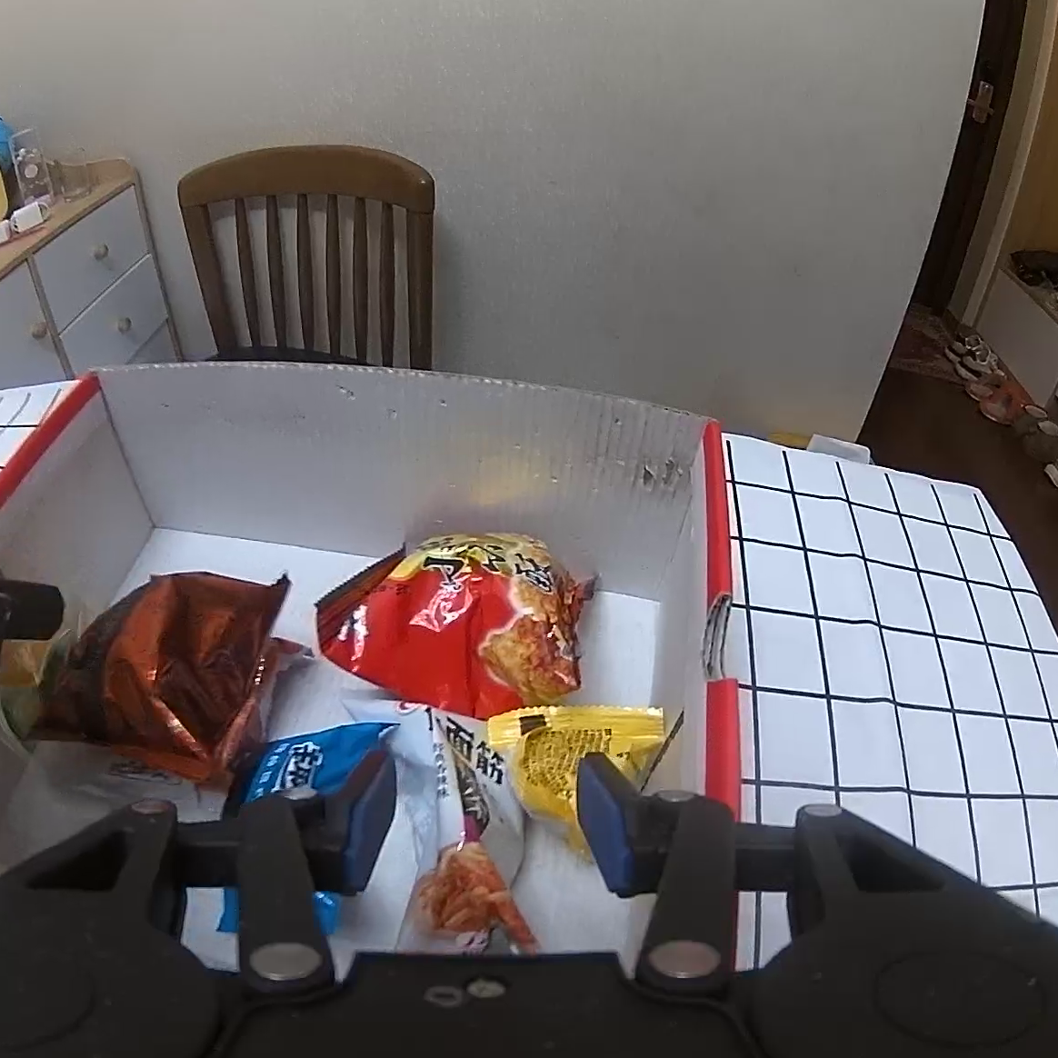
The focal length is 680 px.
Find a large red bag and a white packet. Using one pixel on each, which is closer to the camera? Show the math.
Large red bag: at (467, 626), depth ~ 24.2 cm
White packet: at (458, 772), depth ~ 20.7 cm
Compare the depths: 20.7 < 24.2
Answer: white packet
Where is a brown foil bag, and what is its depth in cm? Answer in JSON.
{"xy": [167, 663], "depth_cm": 20.4}
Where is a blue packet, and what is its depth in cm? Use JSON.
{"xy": [304, 753], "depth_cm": 21.3}
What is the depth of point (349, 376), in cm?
25.4
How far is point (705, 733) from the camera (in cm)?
16.5
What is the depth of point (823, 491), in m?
0.372
